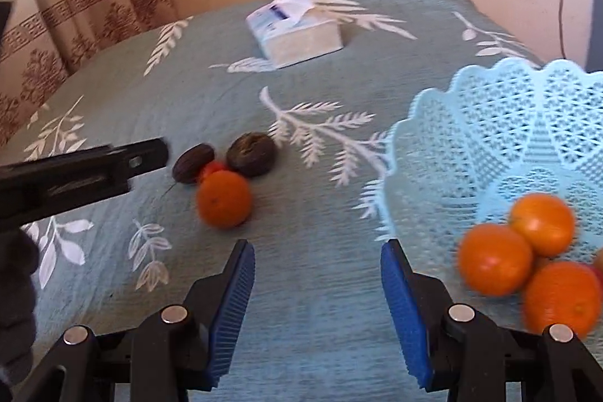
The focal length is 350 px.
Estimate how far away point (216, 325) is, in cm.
7.6
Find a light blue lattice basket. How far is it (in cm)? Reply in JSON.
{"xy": [512, 131], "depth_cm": 22.1}
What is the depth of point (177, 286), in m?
0.20
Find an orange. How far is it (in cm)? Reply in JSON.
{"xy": [493, 254], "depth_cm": 13.9}
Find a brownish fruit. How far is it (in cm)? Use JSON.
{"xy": [192, 161], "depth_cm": 26.2}
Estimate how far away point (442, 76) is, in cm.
32.5
